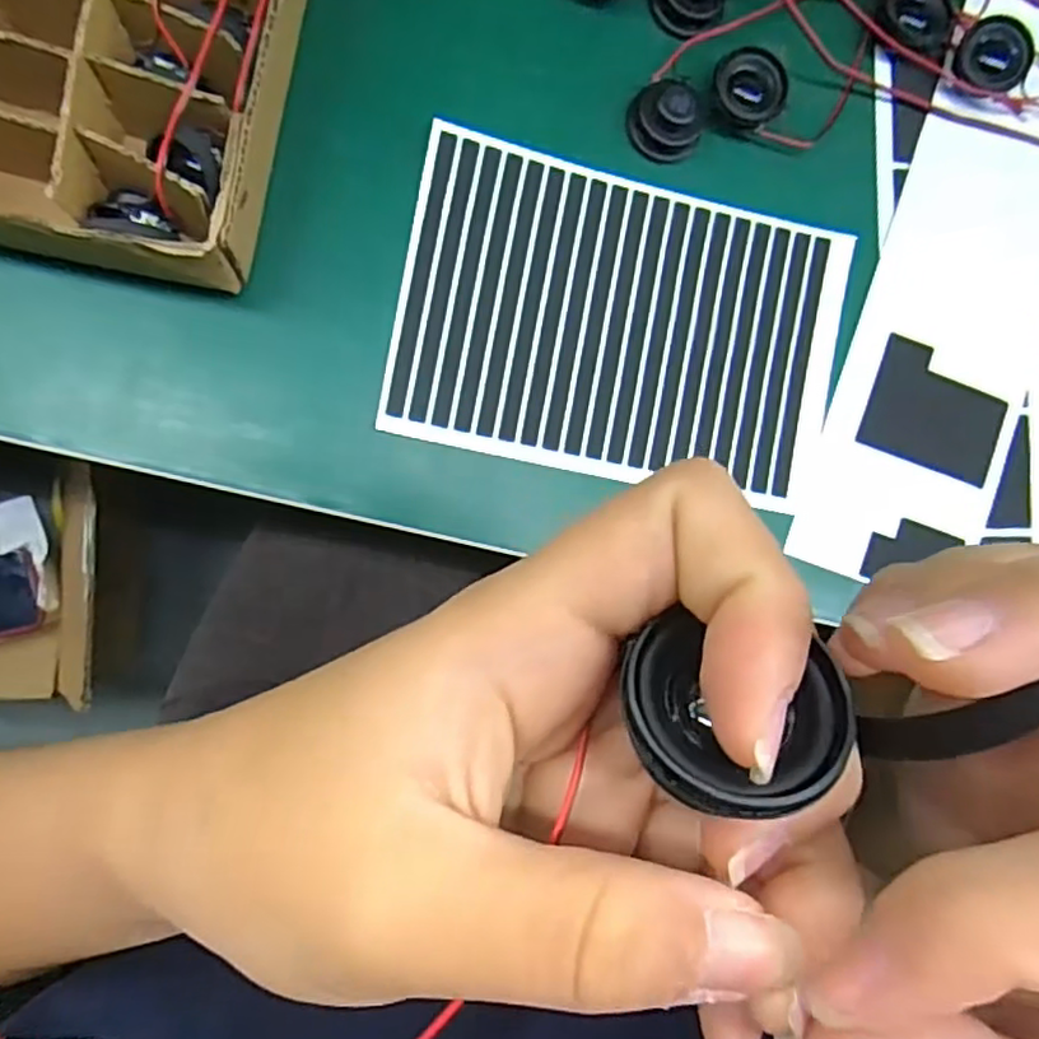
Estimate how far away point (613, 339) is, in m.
0.303
